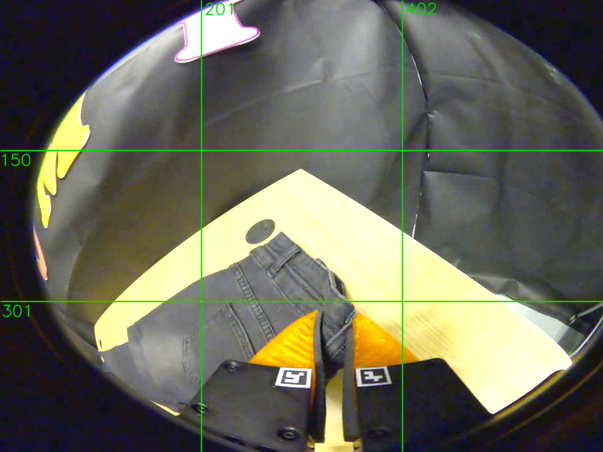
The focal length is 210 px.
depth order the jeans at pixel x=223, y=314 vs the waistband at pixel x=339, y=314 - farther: The jeans
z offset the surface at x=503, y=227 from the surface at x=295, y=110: 83mm
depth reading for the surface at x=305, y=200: 314mm
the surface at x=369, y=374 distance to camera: 56mm
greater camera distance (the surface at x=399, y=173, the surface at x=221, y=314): The surface at x=399, y=173
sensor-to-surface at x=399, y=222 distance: 634mm
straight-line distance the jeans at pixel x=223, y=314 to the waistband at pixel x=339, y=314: 140mm
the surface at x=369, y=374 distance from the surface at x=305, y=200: 283mm
